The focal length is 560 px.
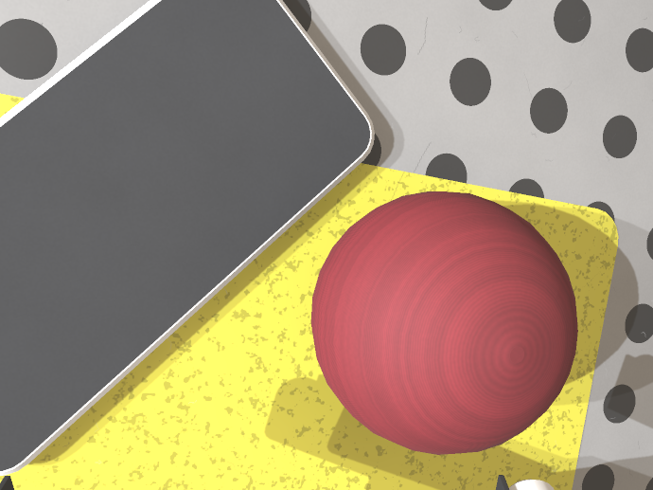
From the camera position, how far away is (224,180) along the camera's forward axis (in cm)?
15.3

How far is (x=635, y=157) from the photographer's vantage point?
204mm

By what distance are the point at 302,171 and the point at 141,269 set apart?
51 millimetres

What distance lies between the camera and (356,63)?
170mm

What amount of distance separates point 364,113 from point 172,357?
0.294 ft

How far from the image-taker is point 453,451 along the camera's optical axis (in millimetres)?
130

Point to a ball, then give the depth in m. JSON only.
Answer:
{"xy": [444, 322], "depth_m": 0.115}

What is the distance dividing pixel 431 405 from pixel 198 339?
0.074 meters

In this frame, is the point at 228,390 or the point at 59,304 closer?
the point at 59,304

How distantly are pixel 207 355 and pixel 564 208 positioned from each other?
0.130m

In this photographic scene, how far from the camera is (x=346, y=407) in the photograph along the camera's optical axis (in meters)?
0.137

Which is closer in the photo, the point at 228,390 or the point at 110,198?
the point at 110,198

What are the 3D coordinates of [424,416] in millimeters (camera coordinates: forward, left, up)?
(120, -21, -37)

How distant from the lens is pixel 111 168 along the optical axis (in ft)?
0.473

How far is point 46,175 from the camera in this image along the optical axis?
0.140 meters

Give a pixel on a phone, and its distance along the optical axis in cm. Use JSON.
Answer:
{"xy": [144, 197], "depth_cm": 14.7}

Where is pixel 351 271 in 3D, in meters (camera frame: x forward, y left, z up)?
(0.128, -0.006, -0.006)

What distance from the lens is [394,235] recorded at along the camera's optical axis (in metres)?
0.127
